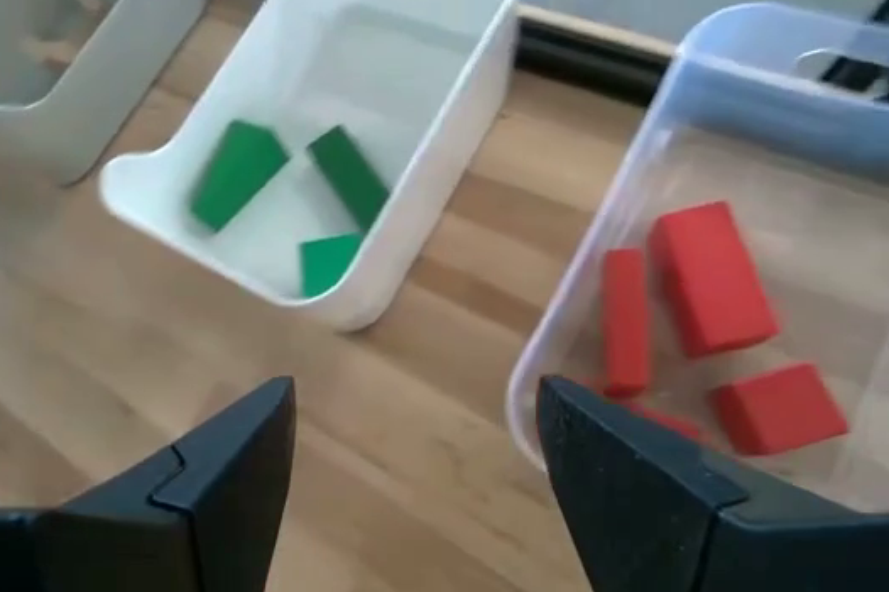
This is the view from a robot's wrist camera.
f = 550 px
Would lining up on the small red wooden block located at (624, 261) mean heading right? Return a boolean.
true
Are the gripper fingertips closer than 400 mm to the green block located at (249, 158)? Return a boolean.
true
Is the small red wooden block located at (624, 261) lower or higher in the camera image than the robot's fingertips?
higher
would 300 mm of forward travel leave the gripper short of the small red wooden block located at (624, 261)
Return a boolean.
false
